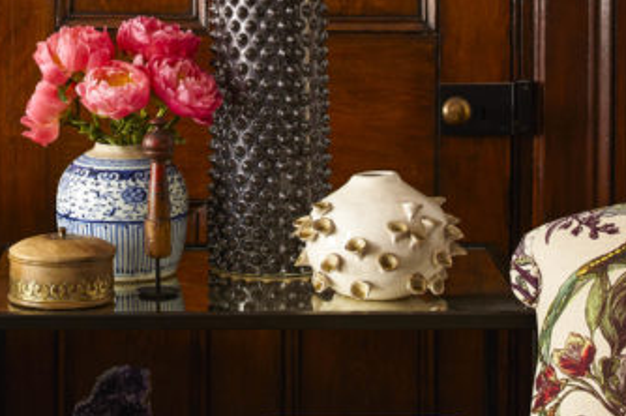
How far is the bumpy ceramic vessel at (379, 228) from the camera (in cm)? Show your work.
Edge pixels: (294, 236), (463, 236)
Physical size ≈ 22.0 cm
Size in the image = 463 - 294 = 169 px
Focal length ≈ 1640 px
Distance = focal length × physical size / size in the image = 1640 × 22.0 / 169 = 213.5 cm
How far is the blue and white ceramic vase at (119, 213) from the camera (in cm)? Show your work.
Edge pixels: (121, 146), (121, 284)
Physical size ≈ 18.9 cm
Size in the image = 284 - 146 = 138 px
Distance = focal length × physical size / size in the image = 1640 × 18.9 / 138 = 224.6 cm
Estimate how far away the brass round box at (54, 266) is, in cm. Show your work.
Edge pixels: (7, 270), (113, 270)
Physical size ≈ 13.9 cm
Size in the image = 113 - 7 = 106 px
Distance = focal length × physical size / size in the image = 1640 × 13.9 / 106 = 215.1 cm
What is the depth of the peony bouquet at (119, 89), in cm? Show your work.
Edge pixels: (20, 120), (220, 94)
Physical size ≈ 27.7 cm
Size in the image = √((220 - 20)² + (120 - 94)²) = 202 px
Distance = focal length × physical size / size in the image = 1640 × 27.7 / 202 = 224.9 cm
